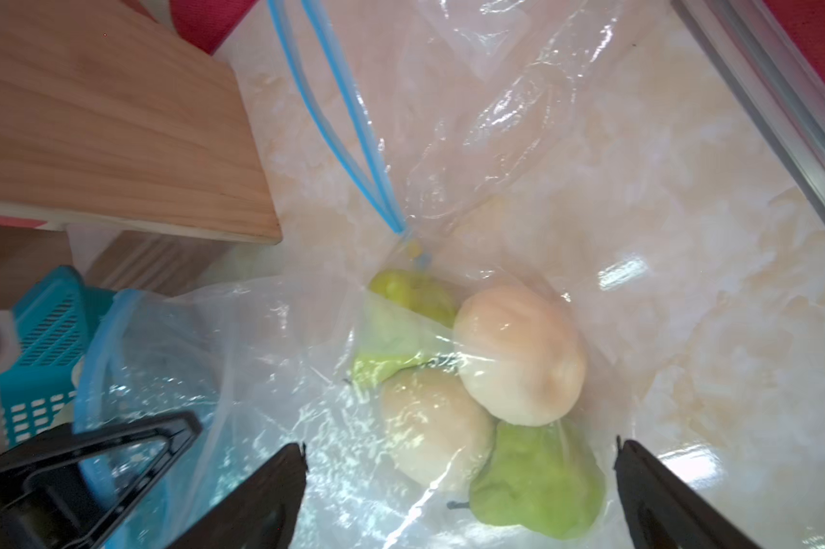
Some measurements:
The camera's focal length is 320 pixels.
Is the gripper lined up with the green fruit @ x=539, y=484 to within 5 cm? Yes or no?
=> no
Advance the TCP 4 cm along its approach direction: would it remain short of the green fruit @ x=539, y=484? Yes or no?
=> yes
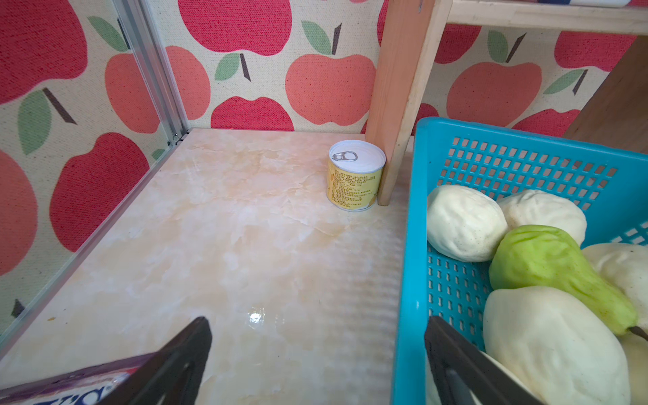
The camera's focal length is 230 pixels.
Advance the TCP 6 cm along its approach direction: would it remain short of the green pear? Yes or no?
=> yes
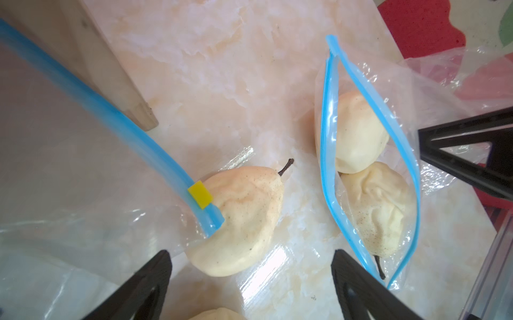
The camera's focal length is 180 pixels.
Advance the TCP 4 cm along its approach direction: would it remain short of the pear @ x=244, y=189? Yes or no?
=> yes
